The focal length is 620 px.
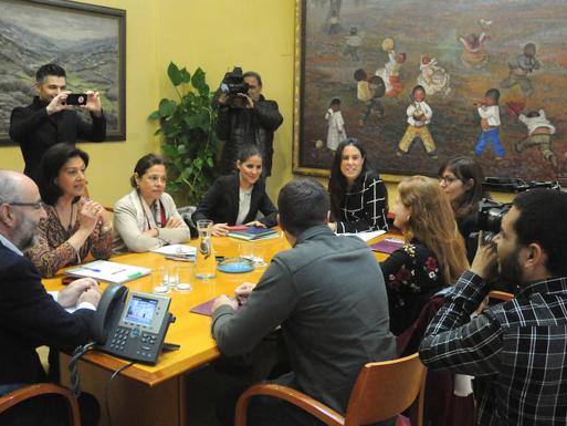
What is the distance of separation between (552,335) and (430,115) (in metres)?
3.98

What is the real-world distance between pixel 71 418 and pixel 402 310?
133 cm

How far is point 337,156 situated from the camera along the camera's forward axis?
418 cm

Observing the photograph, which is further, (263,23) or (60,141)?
(263,23)

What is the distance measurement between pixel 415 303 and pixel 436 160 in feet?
9.52

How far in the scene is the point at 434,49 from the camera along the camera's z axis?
5.09 m

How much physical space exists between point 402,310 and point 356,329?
0.72m

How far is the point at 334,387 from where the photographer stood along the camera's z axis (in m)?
1.90

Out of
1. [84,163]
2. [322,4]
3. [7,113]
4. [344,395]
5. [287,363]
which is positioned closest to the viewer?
[344,395]

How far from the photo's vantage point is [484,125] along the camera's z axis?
4.97 meters

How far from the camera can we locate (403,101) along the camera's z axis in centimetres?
530

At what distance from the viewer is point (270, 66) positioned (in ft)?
19.4

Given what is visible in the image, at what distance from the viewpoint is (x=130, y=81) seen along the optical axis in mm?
5476

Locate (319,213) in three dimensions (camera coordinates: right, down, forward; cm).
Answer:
(12, 0, 202)

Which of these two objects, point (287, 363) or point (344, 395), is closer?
point (344, 395)

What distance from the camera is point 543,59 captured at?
15.4ft

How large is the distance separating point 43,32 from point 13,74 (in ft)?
1.40

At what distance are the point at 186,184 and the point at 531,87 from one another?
120 inches

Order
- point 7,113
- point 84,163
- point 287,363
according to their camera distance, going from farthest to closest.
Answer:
point 7,113 > point 84,163 > point 287,363

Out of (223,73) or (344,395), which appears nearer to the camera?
(344,395)

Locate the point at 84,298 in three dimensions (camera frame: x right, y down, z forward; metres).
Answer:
(-0.69, 0.30, 2.17)

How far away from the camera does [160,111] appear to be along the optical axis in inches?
218

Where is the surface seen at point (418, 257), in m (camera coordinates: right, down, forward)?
(0.54, 0.18, 2.50)
